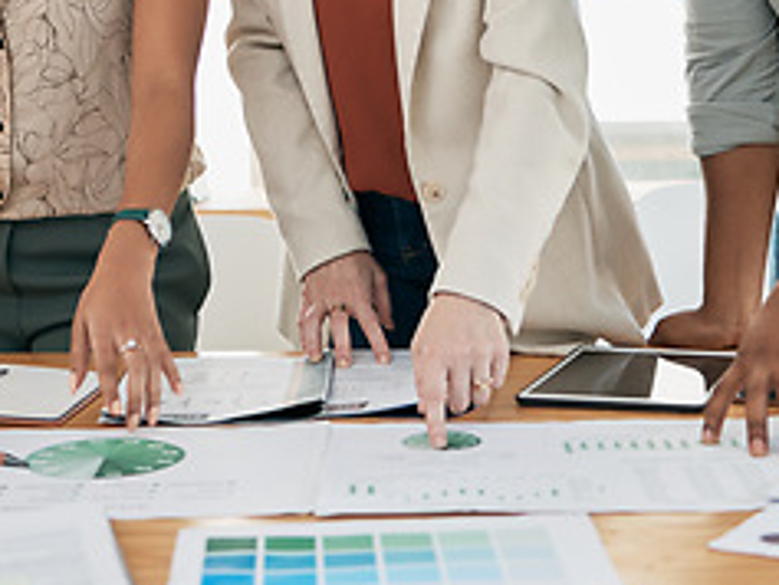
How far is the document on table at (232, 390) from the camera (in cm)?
145.6
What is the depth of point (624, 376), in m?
1.454
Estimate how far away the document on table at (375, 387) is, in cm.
143.8
